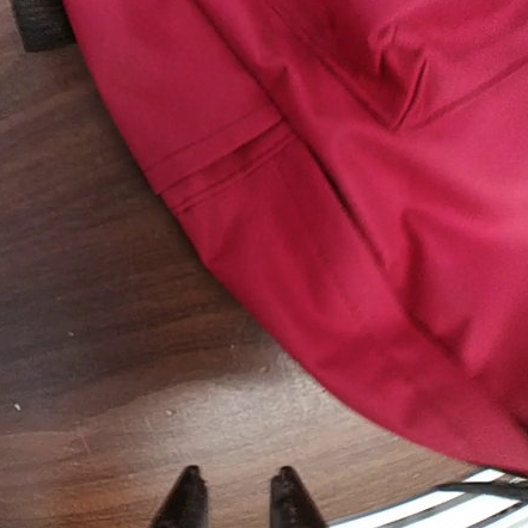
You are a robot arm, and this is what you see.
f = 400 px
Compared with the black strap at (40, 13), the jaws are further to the right in the image.
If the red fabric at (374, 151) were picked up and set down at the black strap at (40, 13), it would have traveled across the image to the left.
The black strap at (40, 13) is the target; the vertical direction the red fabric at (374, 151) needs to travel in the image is up.
